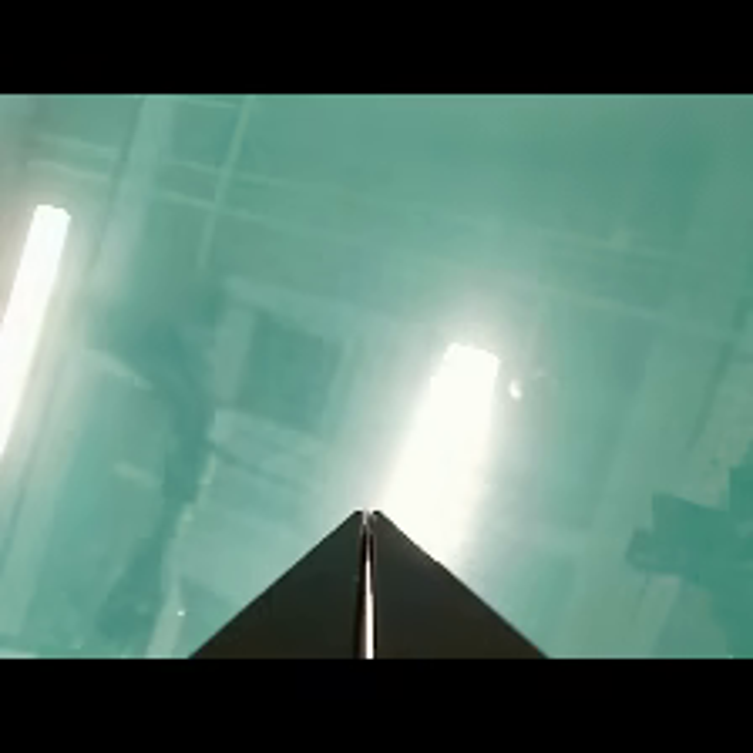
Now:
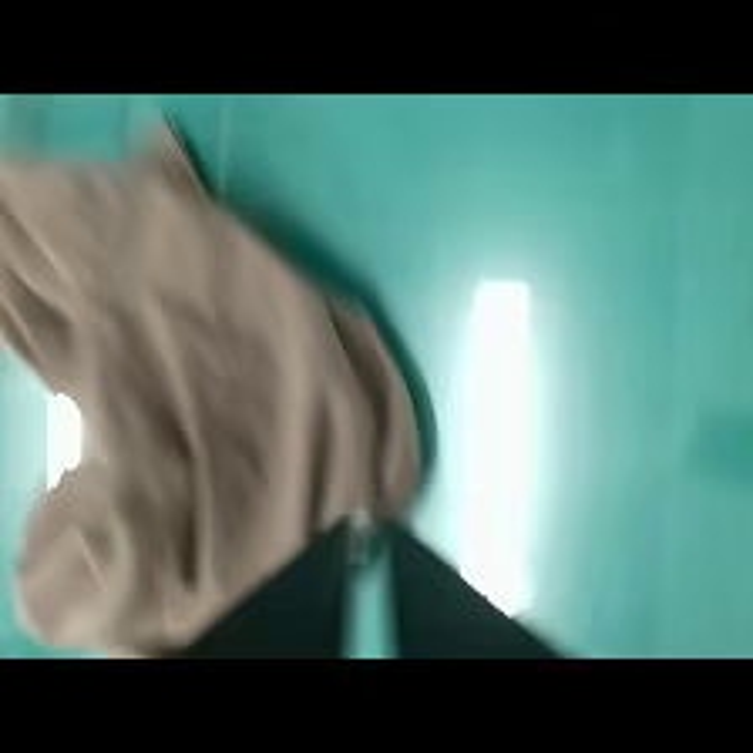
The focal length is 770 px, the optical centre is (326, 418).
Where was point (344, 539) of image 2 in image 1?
on the gripper
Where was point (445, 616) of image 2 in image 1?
on the gripper
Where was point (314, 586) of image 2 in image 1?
on the gripper
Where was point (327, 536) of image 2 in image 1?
on the gripper
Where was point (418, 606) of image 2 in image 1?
on the gripper
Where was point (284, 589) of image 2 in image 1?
on the gripper
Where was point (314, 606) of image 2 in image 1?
on the gripper
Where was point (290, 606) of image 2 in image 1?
on the gripper
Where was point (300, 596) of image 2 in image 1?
on the gripper
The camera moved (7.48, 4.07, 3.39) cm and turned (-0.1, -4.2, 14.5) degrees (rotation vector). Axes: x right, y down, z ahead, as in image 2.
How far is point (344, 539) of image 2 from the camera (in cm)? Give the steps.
Match in image 1: it moves with the camera, so can't triangulate
Depth by eye ≈ 14.9 cm
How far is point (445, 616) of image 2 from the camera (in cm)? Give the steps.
Match in image 1: it moves with the camera, so can't triangulate
Depth by eye ≈ 11.4 cm
